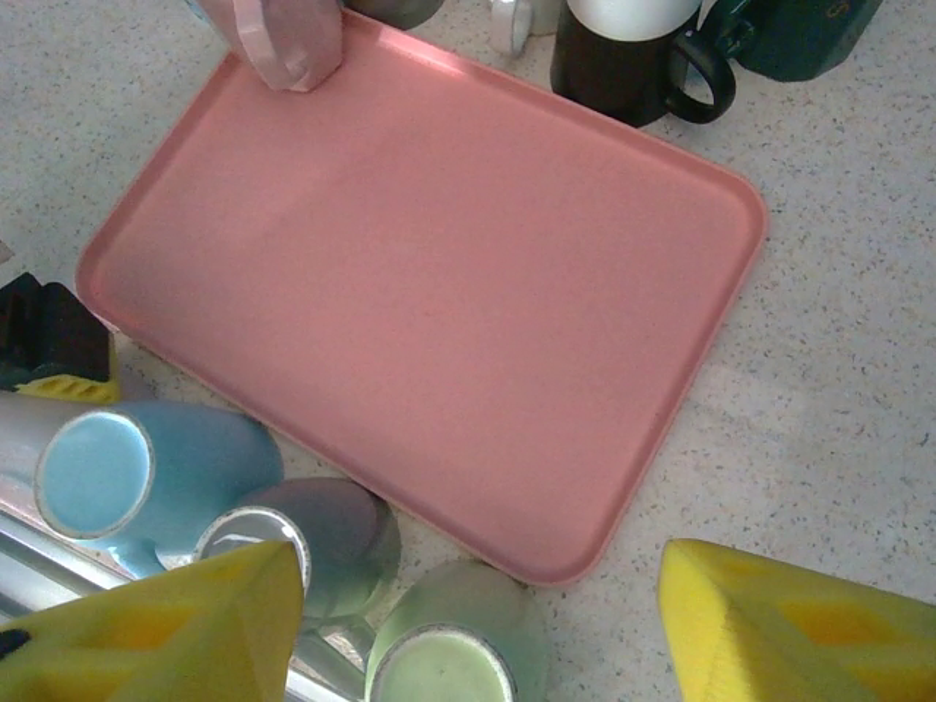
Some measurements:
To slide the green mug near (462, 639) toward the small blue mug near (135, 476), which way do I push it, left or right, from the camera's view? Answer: left
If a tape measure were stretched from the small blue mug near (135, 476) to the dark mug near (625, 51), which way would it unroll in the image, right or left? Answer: right
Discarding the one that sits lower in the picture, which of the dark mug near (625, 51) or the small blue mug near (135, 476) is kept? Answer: the dark mug
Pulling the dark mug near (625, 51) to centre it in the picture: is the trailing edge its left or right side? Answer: right
